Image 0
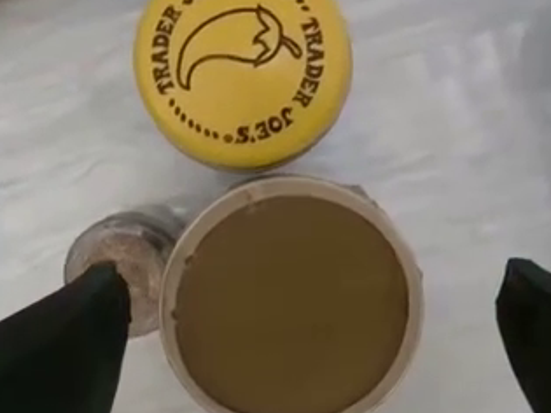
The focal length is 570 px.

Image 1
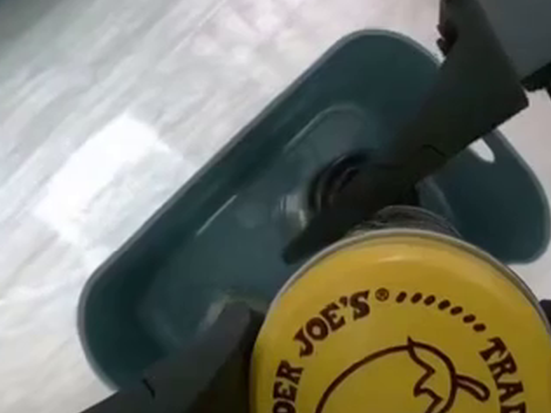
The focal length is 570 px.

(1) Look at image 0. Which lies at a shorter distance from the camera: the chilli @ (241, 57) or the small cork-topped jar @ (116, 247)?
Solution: the chilli
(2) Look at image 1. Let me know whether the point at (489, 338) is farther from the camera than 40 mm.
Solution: yes
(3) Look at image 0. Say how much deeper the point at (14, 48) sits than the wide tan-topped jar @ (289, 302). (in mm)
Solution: 97 mm
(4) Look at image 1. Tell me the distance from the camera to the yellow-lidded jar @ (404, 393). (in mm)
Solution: 77 mm
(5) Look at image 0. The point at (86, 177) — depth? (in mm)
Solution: 230 mm
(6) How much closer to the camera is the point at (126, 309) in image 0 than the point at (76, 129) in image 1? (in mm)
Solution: 211 mm
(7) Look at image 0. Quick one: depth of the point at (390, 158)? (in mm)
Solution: 236 mm
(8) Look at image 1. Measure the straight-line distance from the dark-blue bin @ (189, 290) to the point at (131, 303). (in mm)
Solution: 34 mm
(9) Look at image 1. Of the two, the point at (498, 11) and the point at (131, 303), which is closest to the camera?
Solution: the point at (498, 11)
